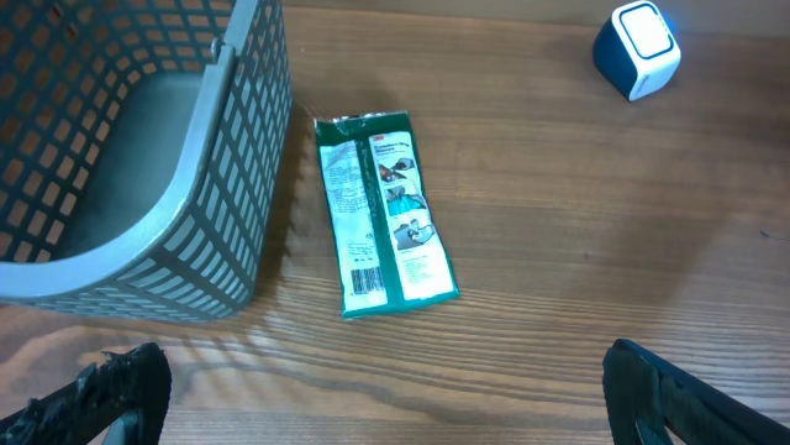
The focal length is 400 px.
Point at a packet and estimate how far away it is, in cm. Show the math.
Location: (393, 261)
Opposite edges: (331, 220), (428, 205)
Apparent size = √((428 − 331)² + (220 − 205)²) = 98 px
Physical size ≈ 12.3 cm
Depth = focal length × physical size / apparent size = 400 × 12.3 / 98 = 50.2 cm
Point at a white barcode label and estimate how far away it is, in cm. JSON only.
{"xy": [365, 277], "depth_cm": 47.2}
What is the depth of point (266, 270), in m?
0.490
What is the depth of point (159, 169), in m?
0.534
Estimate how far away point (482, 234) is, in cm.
52.0
